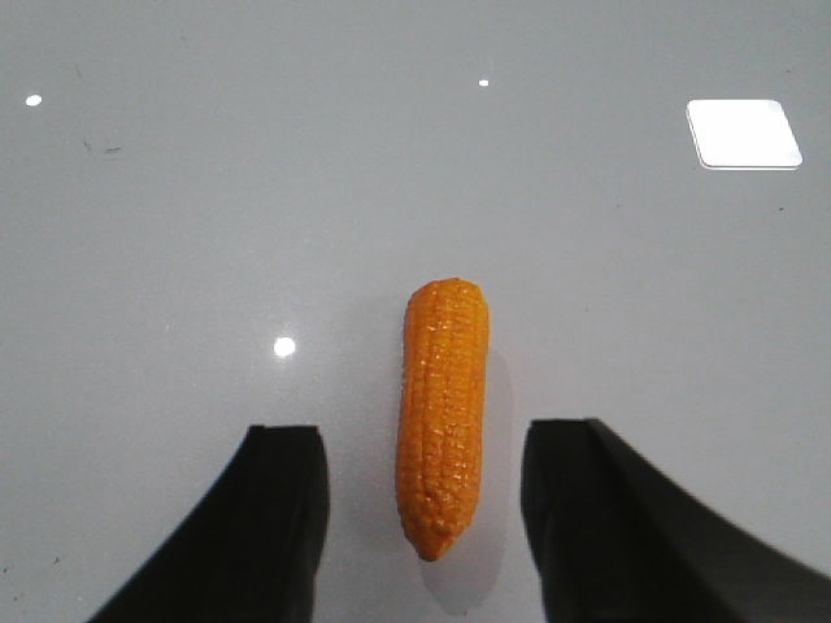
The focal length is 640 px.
How long is it, the corn in millimeters? Tell me briefly. Somewhere around 135 millimetres.
For my lab report, what is the width of the corn in millimeters? Tell me briefly. Just about 36 millimetres.
What's the depth of the corn in this frame in millimeters? Answer in a sentence. It's 309 millimetres away.
